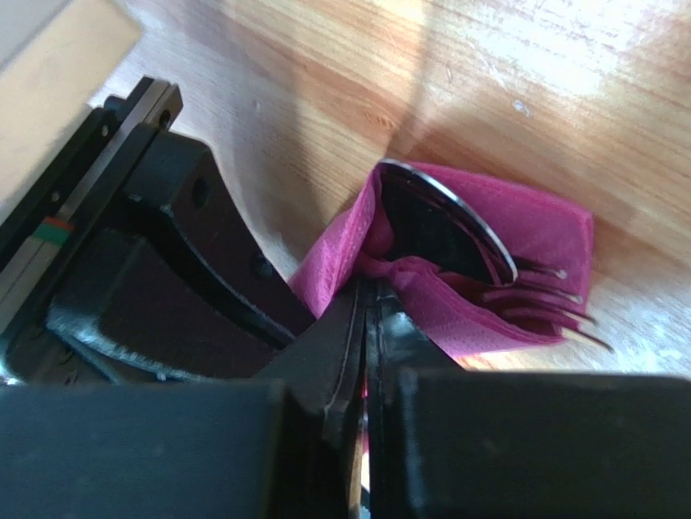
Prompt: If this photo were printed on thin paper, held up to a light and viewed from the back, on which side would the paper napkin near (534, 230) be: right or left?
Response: Left.

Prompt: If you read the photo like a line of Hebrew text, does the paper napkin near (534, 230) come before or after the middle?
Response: Before.

